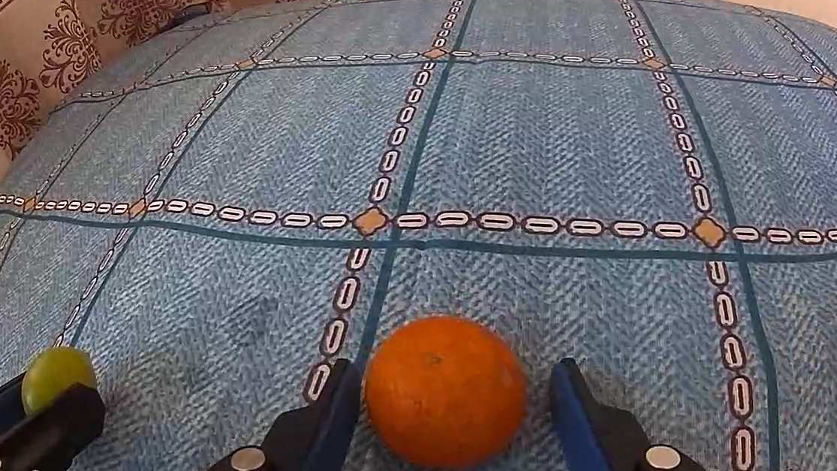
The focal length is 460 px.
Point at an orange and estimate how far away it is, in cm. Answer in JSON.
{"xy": [446, 391], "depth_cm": 10.0}
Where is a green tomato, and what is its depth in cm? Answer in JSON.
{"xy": [66, 371], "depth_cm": 10.5}
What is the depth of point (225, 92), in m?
0.25
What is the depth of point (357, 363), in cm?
13.6
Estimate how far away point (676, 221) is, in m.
0.15
